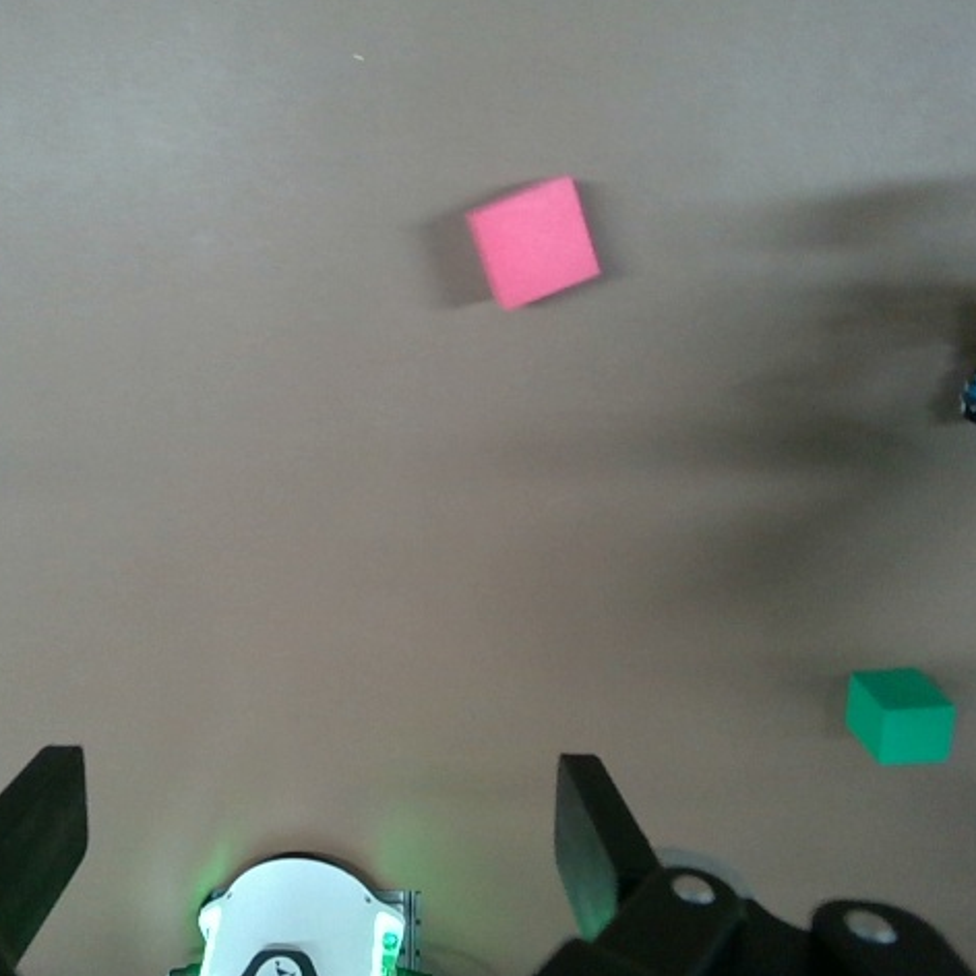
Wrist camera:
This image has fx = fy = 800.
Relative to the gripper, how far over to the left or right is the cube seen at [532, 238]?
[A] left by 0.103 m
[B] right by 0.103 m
[B]
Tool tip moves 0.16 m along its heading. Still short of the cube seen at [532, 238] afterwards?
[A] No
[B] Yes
[B]
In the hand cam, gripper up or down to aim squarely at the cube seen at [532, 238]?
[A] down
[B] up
[B]
